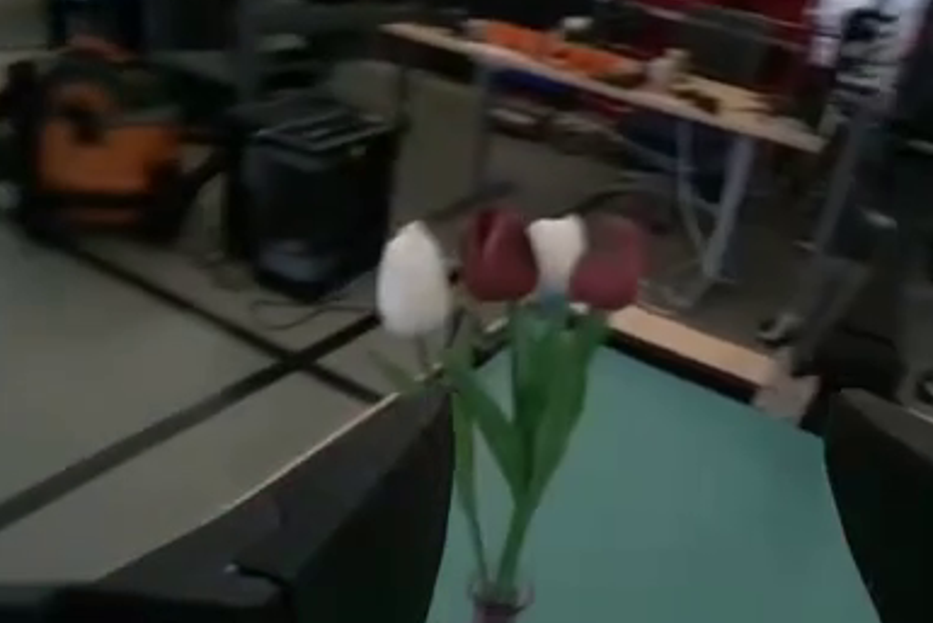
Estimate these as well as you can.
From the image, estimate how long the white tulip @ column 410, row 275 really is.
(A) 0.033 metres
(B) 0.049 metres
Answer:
(B) 0.049 metres
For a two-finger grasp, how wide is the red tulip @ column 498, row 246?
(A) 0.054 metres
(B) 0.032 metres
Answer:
(B) 0.032 metres
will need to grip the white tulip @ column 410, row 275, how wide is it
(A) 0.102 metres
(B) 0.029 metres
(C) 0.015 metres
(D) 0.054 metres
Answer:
(B) 0.029 metres
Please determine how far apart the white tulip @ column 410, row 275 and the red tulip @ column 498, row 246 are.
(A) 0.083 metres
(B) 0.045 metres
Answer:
(B) 0.045 metres
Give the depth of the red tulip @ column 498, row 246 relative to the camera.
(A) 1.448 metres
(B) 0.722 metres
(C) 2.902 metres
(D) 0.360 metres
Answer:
(D) 0.360 metres
